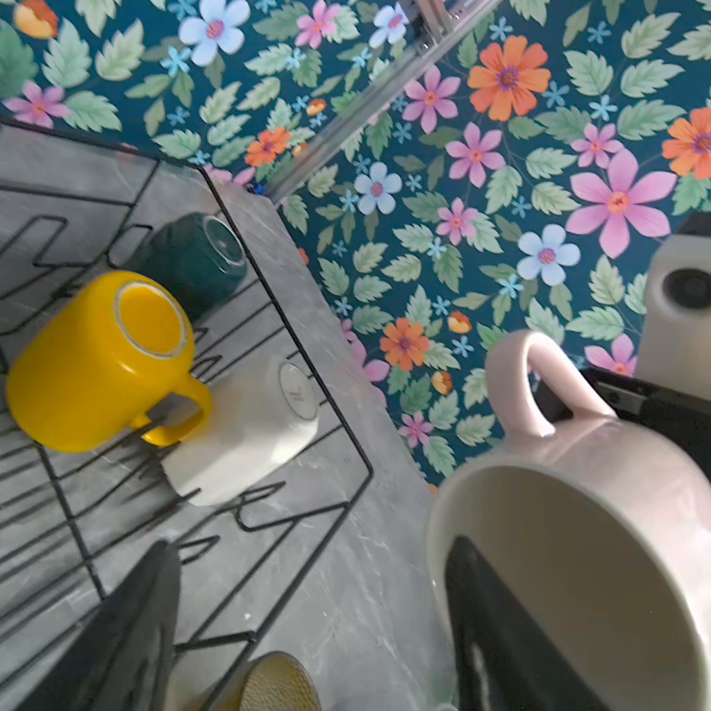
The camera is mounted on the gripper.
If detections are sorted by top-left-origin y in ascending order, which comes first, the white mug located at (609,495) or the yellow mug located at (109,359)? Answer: the yellow mug
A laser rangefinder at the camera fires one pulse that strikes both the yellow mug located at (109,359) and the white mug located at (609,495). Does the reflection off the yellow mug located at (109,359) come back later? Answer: yes
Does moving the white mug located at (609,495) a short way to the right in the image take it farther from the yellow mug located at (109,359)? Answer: yes
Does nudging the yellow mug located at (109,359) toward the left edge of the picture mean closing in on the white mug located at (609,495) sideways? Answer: no
